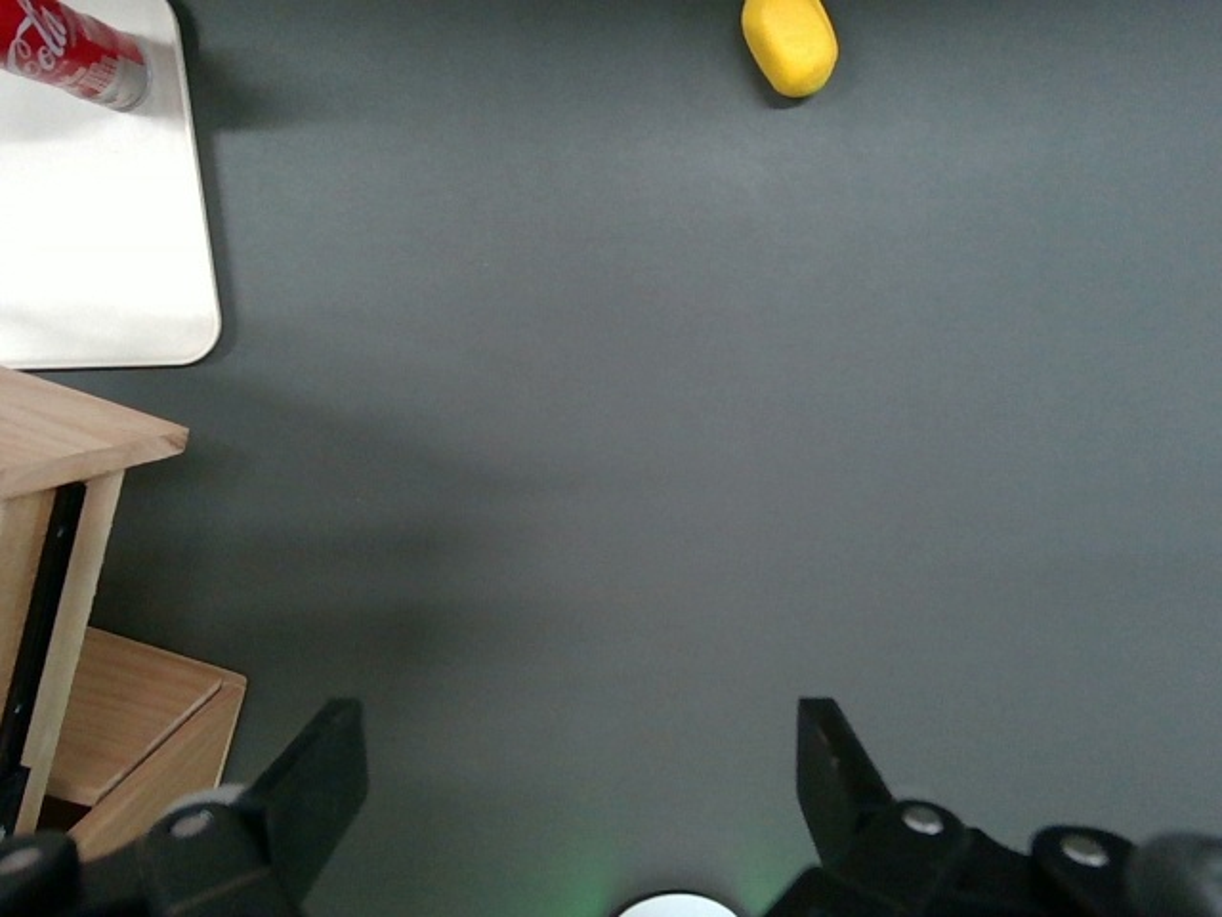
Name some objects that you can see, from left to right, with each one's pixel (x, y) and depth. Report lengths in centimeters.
1. red soda can: [88, 58], 47.0 cm
2. white tray: [105, 255], 54.8 cm
3. wooden cabinet: [107, 728], 51.1 cm
4. yellow lemon: [793, 42], 48.1 cm

